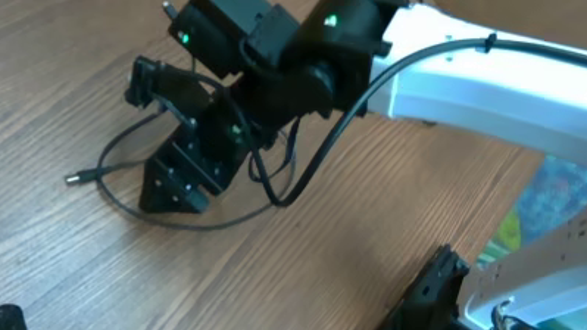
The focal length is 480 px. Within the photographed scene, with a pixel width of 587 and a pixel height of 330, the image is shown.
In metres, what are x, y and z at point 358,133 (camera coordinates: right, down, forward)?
(0.099, -0.049, 0.746)

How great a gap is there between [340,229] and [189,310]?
0.782 feet

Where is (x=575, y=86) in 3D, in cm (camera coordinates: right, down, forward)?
(15.8, -4.4, 27.7)

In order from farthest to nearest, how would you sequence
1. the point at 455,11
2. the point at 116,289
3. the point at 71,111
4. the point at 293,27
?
1. the point at 455,11
2. the point at 71,111
3. the point at 116,289
4. the point at 293,27

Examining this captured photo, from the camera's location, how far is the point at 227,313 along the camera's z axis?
55.2 cm

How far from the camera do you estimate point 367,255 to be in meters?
0.671

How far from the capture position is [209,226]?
580 millimetres

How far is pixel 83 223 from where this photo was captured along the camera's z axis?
0.514m

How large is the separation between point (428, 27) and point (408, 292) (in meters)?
0.444

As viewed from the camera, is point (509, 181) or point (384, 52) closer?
point (384, 52)

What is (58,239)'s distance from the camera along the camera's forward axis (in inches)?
19.52

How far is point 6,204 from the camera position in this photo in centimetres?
48.5

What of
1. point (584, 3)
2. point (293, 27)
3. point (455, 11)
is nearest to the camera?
point (293, 27)

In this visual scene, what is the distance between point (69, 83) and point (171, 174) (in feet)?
0.819

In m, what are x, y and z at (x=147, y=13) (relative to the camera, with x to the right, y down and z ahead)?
(-0.202, -0.210, 0.652)

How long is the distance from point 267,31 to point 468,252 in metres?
0.554

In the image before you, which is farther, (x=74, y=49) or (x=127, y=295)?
(x=74, y=49)

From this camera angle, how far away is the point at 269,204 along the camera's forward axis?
24.60 inches

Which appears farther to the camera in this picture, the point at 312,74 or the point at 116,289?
the point at 116,289

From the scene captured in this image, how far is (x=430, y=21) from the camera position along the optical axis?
0.317 metres

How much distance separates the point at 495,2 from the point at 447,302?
2.043 feet

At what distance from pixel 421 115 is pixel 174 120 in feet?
1.233

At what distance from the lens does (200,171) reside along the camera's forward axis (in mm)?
412
